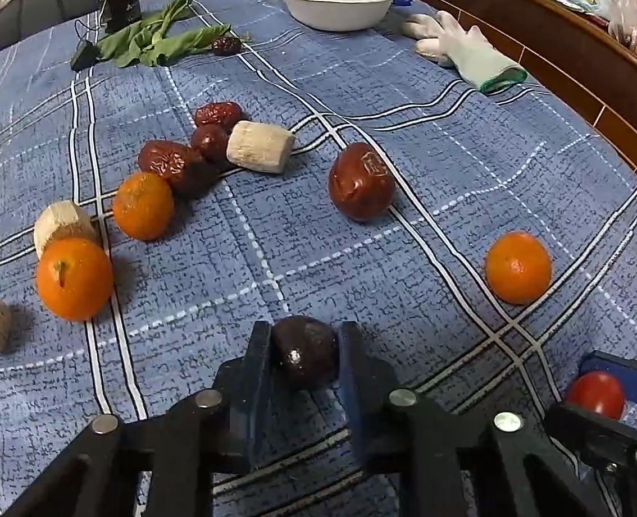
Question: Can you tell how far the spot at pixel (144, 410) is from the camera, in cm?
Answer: 10.7cm.

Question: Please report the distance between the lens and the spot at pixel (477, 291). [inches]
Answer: 5.8in.

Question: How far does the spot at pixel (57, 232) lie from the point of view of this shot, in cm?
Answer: 11.9cm.

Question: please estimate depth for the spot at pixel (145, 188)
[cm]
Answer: 13.7cm.

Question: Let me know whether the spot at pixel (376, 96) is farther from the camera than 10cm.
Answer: Yes.

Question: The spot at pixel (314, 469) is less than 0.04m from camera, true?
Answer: No.

